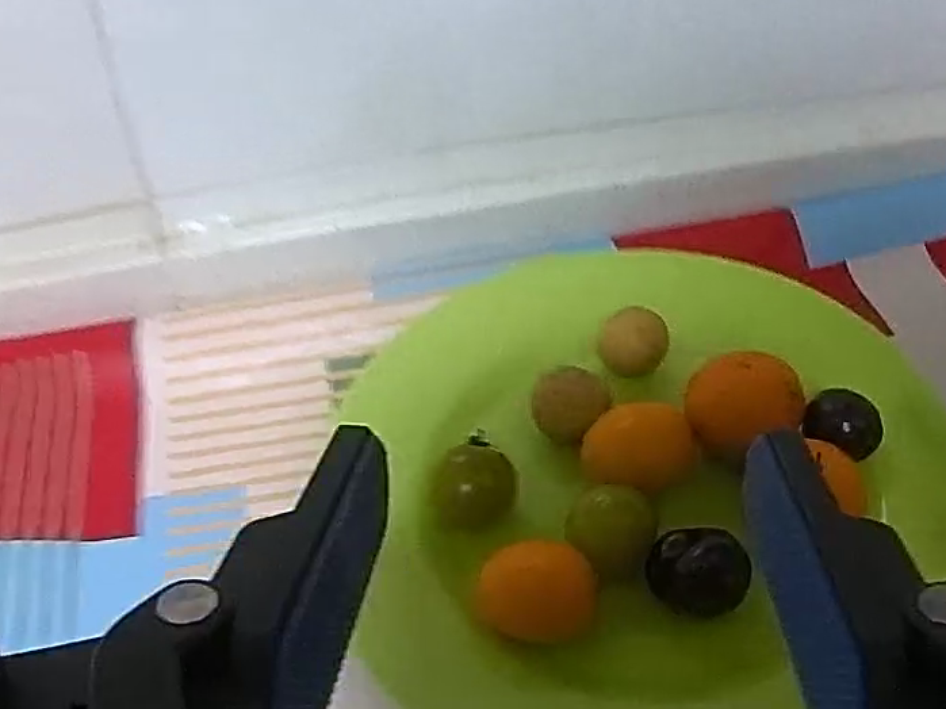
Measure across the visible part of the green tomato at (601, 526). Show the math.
Actual size ~ 2.6 cm
Opposite edges: (568, 512), (648, 546)
Size in pixels = sqrt((648 - 568)**2 + (546 - 512)**2) = 87 px
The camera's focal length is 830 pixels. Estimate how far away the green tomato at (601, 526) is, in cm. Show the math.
Depth = focal length * actual size / size in pixels = 830 * 2.6 / 87 = 24.8 cm
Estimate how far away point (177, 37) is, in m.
0.27
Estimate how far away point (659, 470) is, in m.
0.26
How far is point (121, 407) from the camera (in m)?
0.29
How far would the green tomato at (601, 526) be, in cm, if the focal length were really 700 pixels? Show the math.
Depth = focal length * actual size / size in pixels = 700 * 2.6 / 87 = 20.9 cm
